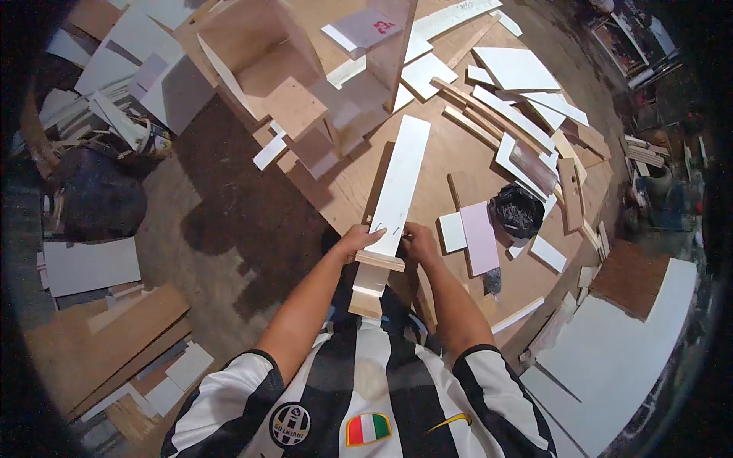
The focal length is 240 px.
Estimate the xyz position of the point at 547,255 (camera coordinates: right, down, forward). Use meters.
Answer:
(0.669, 0.127, 0.653)

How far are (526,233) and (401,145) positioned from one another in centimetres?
51.5

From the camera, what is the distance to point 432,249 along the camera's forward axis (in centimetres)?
57.6

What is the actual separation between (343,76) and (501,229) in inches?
28.16

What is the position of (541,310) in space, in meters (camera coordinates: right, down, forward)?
(1.469, 0.740, 1.418)

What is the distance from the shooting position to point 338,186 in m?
0.72

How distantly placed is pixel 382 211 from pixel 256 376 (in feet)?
1.56

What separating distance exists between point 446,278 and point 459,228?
0.24 m

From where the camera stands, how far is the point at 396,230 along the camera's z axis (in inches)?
23.57

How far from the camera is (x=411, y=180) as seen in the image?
1.981ft

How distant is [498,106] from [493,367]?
0.79m

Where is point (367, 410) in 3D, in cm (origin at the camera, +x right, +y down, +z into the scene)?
(0.5, 25.2, 23.5)

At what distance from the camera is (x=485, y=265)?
67.3 centimetres

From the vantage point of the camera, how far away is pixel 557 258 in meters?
0.66

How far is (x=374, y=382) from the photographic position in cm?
30.7

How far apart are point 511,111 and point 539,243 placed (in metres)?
0.48

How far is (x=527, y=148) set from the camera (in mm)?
652

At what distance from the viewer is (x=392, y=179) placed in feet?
2.00
